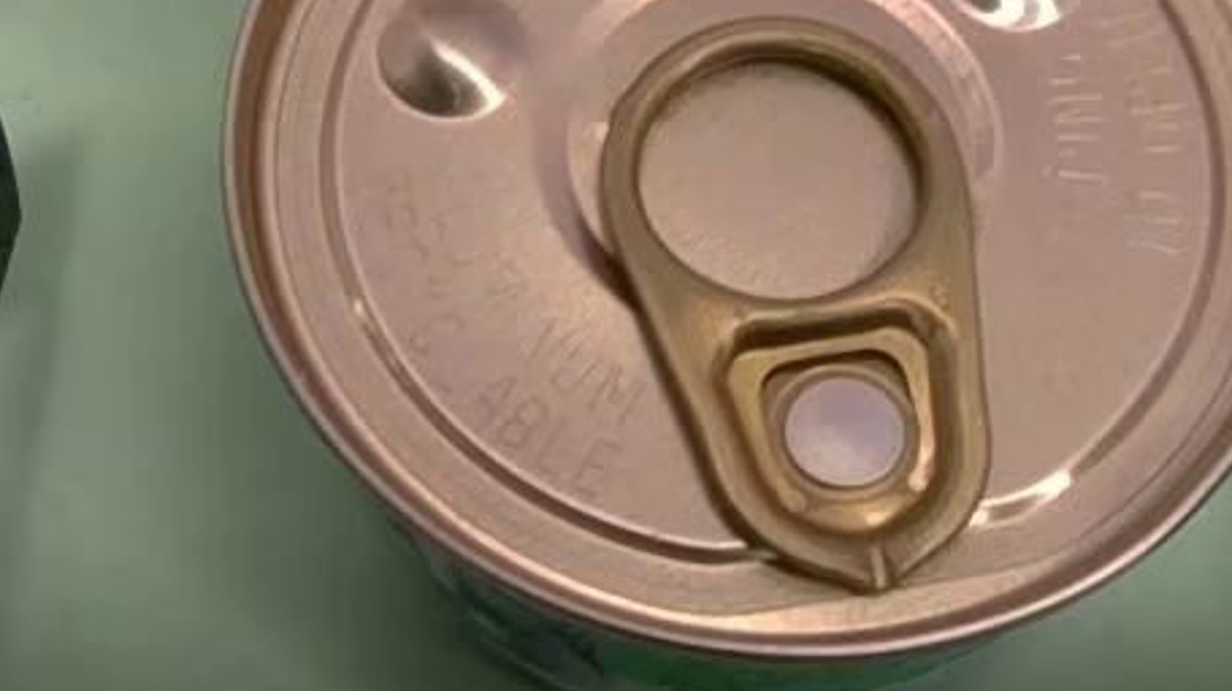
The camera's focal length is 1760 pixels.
Edge to edge, the gold pull-tab lid spans 2 cm.
In the real world, the longest dimension of the gold pull-tab lid is about 4 cm.
The distance from the camera to the gold pull-tab lid is 10 cm.
